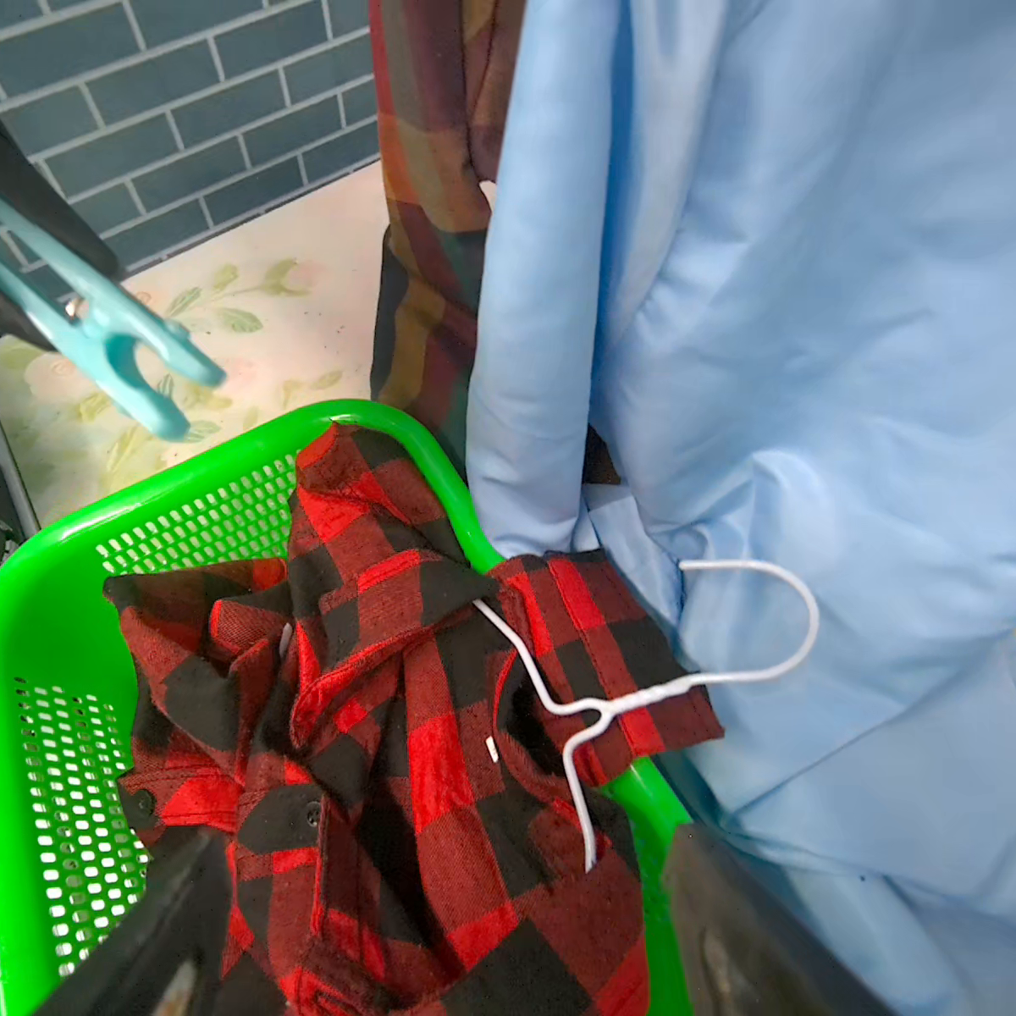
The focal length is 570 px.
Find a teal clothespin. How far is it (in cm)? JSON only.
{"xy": [97, 340], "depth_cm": 11.7}
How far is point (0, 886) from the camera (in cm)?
23.3
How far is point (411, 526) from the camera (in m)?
0.324
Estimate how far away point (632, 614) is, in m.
0.274
